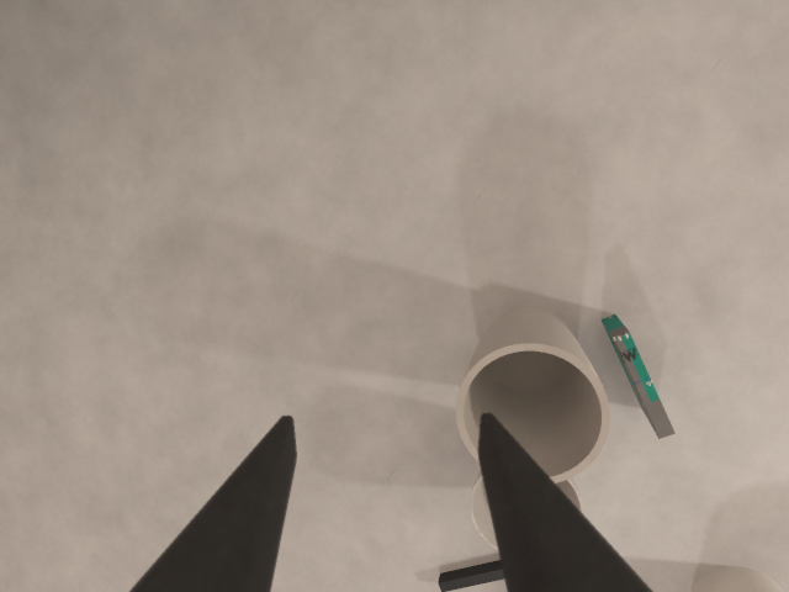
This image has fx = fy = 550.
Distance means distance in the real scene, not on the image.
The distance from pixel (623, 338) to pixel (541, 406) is 3 inches.
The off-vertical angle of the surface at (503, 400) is 4 deg.
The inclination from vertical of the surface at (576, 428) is 2 deg.
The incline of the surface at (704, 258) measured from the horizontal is 0 deg.
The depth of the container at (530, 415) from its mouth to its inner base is 5 inches.
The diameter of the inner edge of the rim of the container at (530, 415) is 3 inches.
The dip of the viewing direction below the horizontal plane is 74 deg.
